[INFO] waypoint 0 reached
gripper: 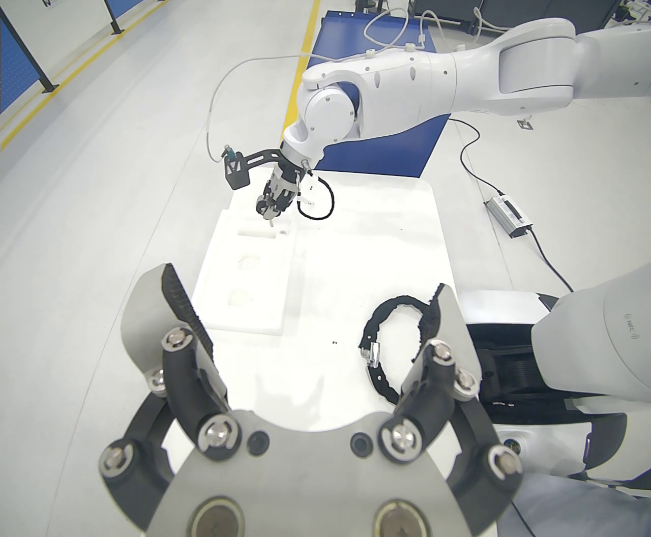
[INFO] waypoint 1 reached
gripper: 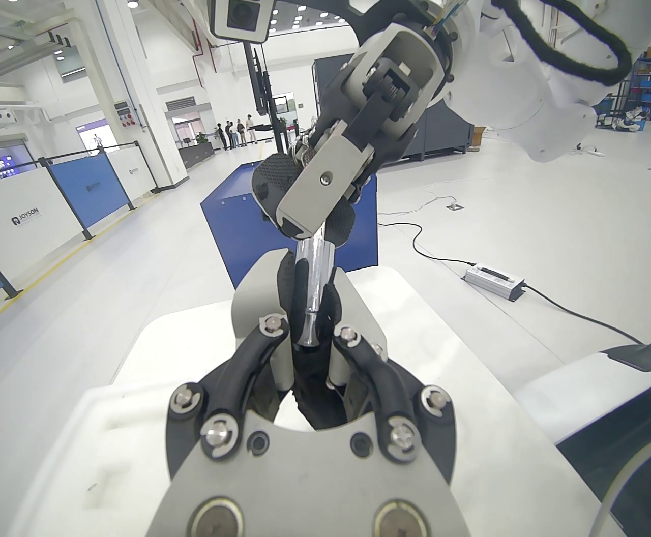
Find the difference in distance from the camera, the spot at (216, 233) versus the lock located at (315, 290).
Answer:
474 millimetres
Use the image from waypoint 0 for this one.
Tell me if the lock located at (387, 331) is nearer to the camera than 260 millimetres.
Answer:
nope
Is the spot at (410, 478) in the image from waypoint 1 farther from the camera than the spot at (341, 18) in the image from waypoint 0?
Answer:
nope
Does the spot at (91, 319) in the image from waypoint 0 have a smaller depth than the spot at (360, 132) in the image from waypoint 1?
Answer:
nope
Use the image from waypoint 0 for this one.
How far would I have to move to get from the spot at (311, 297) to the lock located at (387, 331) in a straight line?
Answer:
185 millimetres
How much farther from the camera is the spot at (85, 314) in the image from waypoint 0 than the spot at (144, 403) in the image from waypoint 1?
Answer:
787 millimetres
